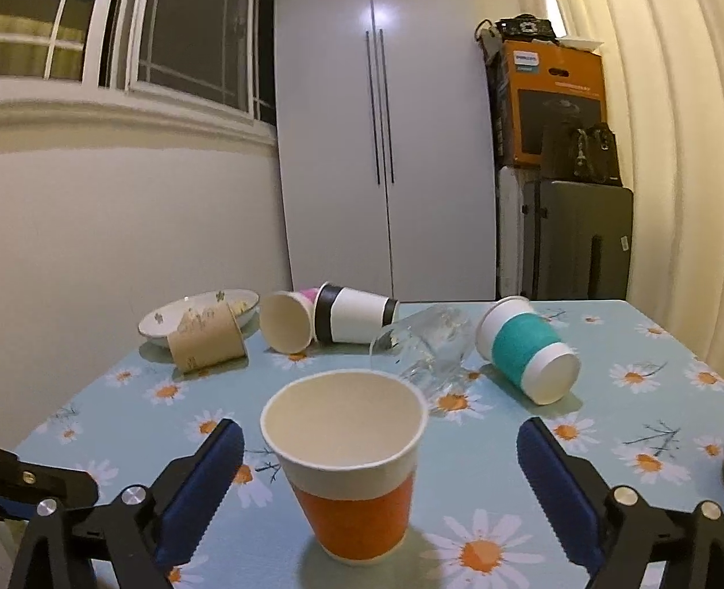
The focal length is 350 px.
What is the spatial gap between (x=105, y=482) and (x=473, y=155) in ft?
5.471

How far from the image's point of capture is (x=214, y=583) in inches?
5.26

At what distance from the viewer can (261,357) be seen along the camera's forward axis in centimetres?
41.9

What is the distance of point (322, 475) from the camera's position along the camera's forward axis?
117 millimetres

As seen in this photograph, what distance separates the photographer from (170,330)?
52.4 cm

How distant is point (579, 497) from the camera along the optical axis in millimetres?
62

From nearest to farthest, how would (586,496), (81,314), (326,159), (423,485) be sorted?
1. (586,496)
2. (423,485)
3. (81,314)
4. (326,159)

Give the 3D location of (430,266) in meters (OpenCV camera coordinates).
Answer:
(0.324, -0.136, 1.665)

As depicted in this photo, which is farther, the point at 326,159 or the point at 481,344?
the point at 326,159

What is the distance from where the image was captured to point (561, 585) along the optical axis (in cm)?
11.1

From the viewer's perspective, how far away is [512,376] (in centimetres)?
28.5

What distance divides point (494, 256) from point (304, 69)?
1311mm

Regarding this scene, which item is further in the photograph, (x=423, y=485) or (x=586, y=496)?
(x=423, y=485)

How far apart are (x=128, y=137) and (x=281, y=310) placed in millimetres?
734

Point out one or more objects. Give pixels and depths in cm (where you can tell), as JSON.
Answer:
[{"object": "orange-and-white paper cup", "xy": [350, 463]}, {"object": "teal-banded cup", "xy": [526, 351], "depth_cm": 27.2}, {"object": "black-and-white cup", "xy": [357, 313], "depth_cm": 40.3}, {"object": "white cabinet", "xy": [382, 118], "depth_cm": 149.6}, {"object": "daisy tablecloth", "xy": [497, 497], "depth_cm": 18.4}, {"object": "clear glass", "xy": [424, 348]}]

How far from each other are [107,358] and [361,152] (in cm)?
133.6

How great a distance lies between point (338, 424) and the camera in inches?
6.67

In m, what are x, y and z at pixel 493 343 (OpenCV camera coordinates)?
(0.122, 0.044, 0.311)
